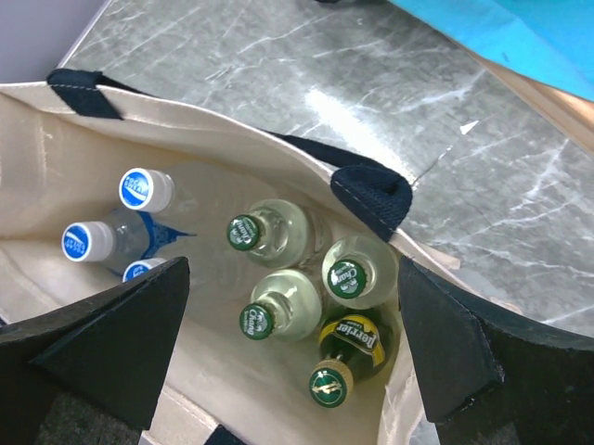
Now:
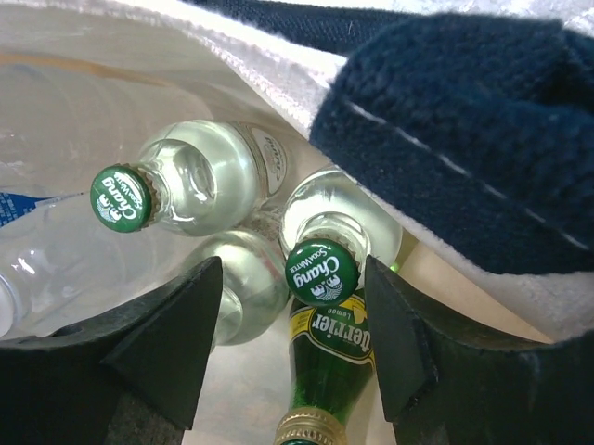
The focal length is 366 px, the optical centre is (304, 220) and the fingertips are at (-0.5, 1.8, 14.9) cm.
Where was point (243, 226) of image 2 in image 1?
[295, 268]
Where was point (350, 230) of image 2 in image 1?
[364, 260]
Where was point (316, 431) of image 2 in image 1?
[336, 367]
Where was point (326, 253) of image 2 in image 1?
[350, 267]
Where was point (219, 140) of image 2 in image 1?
[291, 210]
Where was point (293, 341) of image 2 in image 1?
[323, 340]
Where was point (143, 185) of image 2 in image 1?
[256, 226]
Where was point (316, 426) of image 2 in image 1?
[337, 365]
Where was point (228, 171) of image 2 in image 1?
[296, 229]
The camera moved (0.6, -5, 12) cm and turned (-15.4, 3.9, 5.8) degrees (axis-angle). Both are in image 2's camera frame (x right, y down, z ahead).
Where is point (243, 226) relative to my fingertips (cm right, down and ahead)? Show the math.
Match in image 1: (295, 268)
Lens distortion: small
Without the rotation = (295, 268) rotated by (15.4, -3.9, -5.8) degrees = (270, 171)
Shift in y = 171 − 226 = -55 px
Pixels from centre = 171 − 220 = -49 px
Depth = (focal length × move down − pixels from centre × move ahead) / shift = (366 × (-5) − (-49) × 12) / (-55) = (-1830 − (-588)) / (-55) = -1242 / (-55) = 22.6 cm
Right of the camera = (x − centre x) × depth / focal length = (243 − 304) × 22.6 / 366 = -3.8 cm
Down from the camera = (y − centre y) × depth / focal length = (226 − 220) × 22.6 / 366 = 0.4 cm
From the fingertips = (right, down, depth) − fingertips = (-3.8, 0.4, 22.6) − (-0.5, 1.8, 14.9) = (-3.3, -1.4, 7.7) cm
If I closed now, would that point be between the fingertips? no
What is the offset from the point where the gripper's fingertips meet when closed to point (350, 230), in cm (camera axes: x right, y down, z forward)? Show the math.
Match in image 1: (364, 260)
Lens distortion: small
Without the rotation = (364, 260) rotated by (15.4, -3.9, -5.8) degrees = (338, 156)
Shift in y = 156 − 230 = -74 px
Pixels from centre = 156 − 220 = -64 px
Depth = (focal length × move down − pixels from centre × move ahead) / shift = (366 × (-5) − (-64) × 12) / (-74) = (-1830 − (-768)) / (-74) = -1062 / (-74) = 14.4 cm
Right of the camera = (x − centre x) × depth / focal length = (350 − 304) × 14.4 / 366 = 1.8 cm
Down from the camera = (y − centre y) × depth / focal length = (230 − 220) × 14.4 / 366 = 0.4 cm
From the fingertips = (right, down, depth) − fingertips = (1.8, 0.4, 14.4) − (-0.5, 1.8, 14.9) = (2.3, -1.4, -0.5) cm
If I closed now, would that point be between the fingertips? maybe
